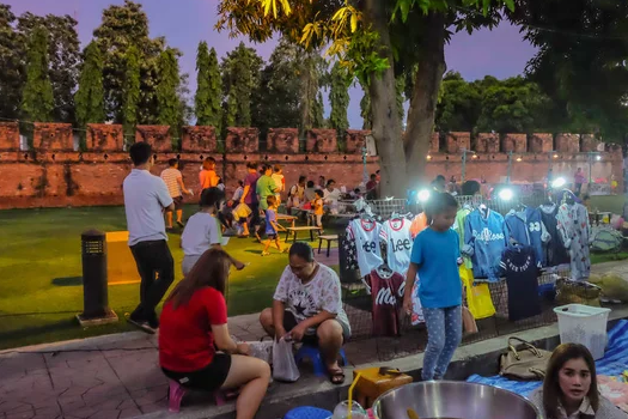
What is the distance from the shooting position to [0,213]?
2143cm

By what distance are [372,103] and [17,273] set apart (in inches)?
268

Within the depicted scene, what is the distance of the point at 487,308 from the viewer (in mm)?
6847

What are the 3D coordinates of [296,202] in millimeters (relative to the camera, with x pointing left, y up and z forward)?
(560, 206, 17894)

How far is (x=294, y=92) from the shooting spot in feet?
123

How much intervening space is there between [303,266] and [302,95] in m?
30.7

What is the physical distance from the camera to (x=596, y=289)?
7.39 metres

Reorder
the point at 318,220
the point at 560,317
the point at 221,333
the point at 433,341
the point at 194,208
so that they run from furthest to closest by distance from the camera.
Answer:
the point at 194,208, the point at 318,220, the point at 560,317, the point at 433,341, the point at 221,333

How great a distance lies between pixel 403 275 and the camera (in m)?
6.40

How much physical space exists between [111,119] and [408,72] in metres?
30.6

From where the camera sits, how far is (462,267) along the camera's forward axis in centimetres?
665

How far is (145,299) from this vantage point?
633cm

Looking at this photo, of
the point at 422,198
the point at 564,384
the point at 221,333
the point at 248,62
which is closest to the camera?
the point at 564,384

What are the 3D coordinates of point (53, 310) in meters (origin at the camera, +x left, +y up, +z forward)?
(3.43, -1.33, 7.57)

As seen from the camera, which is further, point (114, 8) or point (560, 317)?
point (114, 8)

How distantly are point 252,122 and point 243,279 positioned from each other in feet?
99.2

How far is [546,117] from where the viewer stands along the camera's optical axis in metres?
13.6

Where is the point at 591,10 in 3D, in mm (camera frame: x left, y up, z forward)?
(-4724, 3390, 9680)

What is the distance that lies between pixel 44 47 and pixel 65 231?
17.2 metres

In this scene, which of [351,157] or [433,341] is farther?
[351,157]

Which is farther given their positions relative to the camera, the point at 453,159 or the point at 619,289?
the point at 453,159

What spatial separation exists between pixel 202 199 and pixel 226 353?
9.08ft

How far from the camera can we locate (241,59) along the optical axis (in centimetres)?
3405
